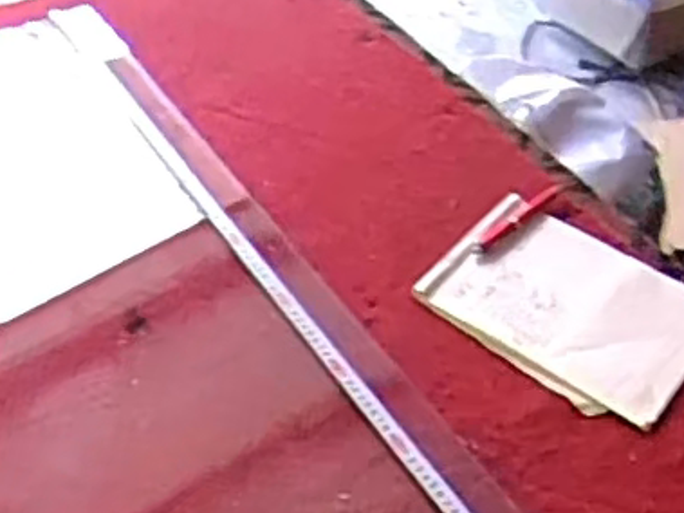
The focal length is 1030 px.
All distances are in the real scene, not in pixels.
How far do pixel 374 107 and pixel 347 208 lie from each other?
182mm

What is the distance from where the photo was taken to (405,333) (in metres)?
1.02

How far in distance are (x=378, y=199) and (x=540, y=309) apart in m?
0.24

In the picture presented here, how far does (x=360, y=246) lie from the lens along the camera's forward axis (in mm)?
1098

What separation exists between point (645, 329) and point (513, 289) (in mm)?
135

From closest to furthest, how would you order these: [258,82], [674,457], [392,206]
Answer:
[674,457] → [392,206] → [258,82]

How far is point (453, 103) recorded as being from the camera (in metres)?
1.28

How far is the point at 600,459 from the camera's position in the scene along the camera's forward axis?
0.91m

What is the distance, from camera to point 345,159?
1192 millimetres

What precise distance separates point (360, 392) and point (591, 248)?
316 mm

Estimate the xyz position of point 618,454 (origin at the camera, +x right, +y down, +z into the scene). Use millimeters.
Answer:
(244, 175, 912)

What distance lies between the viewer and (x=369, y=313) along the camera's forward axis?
103.5 cm

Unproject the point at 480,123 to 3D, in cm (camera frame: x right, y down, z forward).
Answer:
(17.0, -16.2, 124.8)

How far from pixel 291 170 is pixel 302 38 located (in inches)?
10.54

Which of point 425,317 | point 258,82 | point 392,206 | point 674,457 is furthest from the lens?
point 258,82

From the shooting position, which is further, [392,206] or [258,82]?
[258,82]

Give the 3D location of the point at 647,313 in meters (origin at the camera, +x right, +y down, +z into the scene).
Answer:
(0.303, 0.057, 1.015)

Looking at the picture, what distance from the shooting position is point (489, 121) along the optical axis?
1.25m

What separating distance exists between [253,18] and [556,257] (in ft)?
1.88

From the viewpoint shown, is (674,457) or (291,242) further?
(291,242)

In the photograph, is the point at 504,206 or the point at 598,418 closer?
the point at 598,418

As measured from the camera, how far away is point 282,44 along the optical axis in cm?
135.1

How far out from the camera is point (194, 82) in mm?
1289
